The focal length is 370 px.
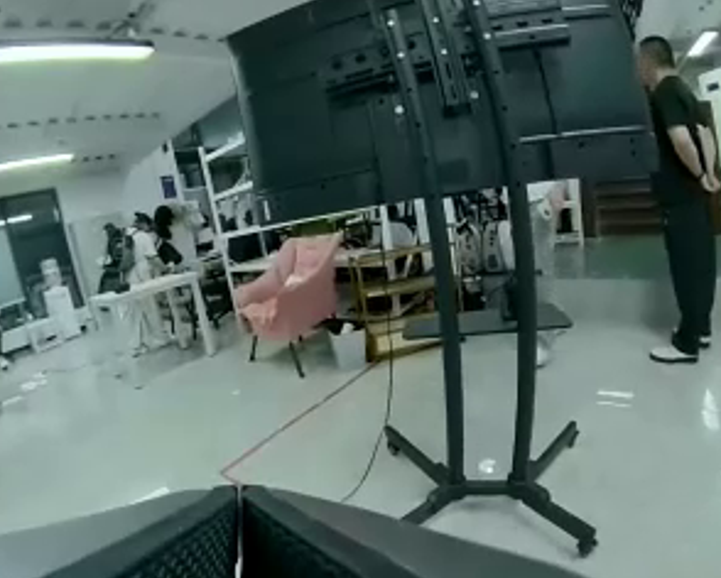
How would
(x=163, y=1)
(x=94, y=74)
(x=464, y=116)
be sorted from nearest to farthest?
(x=464, y=116), (x=163, y=1), (x=94, y=74)

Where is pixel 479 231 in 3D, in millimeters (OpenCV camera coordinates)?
(1009, -480, 3219)

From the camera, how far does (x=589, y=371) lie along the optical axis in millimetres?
1979

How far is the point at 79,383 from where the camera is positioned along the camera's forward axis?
263.1cm

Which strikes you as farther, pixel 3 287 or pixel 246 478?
pixel 3 287

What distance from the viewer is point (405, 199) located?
3.463ft

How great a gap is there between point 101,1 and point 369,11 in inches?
88.56

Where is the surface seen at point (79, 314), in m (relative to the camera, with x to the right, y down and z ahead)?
(-3.719, 0.332, 4.019)

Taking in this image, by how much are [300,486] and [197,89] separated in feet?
14.437

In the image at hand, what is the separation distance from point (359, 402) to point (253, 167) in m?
1.360

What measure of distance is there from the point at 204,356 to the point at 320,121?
2554 mm

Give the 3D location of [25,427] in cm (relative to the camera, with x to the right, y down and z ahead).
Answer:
(-232.7, 101.9, 183.5)

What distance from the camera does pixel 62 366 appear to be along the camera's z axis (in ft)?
10.170

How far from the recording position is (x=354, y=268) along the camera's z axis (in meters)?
2.554

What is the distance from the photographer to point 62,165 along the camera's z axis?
396.6 cm

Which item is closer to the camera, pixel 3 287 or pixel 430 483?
pixel 430 483

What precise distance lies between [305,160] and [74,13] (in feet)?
8.004

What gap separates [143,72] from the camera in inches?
119.07

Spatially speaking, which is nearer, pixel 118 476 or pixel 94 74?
pixel 118 476

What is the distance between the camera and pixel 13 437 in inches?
67.20

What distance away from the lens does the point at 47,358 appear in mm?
3407

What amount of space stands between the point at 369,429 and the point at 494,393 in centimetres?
68.6

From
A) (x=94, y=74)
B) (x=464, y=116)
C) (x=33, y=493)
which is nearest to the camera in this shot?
(x=464, y=116)
